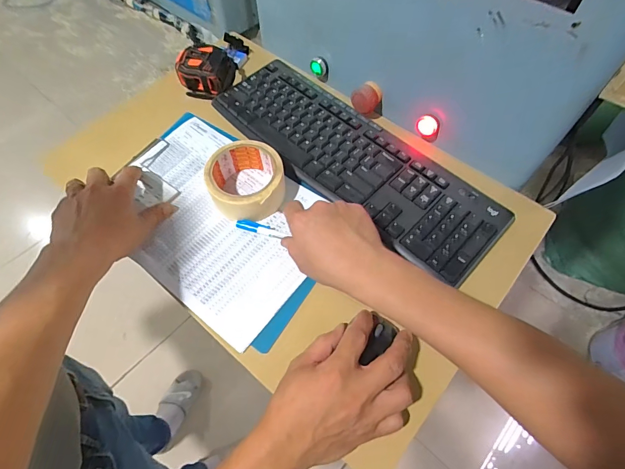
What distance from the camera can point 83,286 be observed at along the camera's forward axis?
0.311 meters

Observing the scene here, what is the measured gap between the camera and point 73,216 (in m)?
0.370

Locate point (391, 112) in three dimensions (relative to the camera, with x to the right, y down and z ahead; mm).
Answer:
(122, -188, 557)

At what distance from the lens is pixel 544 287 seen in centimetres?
155.9

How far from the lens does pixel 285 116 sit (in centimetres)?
53.4

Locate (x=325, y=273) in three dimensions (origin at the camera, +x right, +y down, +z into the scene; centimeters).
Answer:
(1.2, 3.8, 35.0)

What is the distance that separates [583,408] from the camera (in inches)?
9.59

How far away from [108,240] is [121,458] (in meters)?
0.443

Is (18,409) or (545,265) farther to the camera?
(545,265)

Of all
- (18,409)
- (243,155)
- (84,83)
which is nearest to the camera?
(18,409)

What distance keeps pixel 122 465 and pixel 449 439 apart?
45.10 inches

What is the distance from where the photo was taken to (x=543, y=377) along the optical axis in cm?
25.6

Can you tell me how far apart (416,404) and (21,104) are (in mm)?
2792

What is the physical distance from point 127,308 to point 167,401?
1.302ft

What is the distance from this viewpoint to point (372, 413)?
12.88 inches

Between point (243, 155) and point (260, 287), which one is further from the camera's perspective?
point (243, 155)

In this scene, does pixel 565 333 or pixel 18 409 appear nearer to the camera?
pixel 18 409

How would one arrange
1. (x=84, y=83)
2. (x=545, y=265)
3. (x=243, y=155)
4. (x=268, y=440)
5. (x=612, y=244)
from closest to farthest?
1. (x=268, y=440)
2. (x=243, y=155)
3. (x=612, y=244)
4. (x=545, y=265)
5. (x=84, y=83)

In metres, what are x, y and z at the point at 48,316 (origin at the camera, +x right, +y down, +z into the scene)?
(-0.195, 0.061, 0.269)

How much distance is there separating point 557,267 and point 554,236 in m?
0.146

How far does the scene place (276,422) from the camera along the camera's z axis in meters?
0.323

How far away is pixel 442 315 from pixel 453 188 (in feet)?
0.729

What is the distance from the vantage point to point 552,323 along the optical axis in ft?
5.001
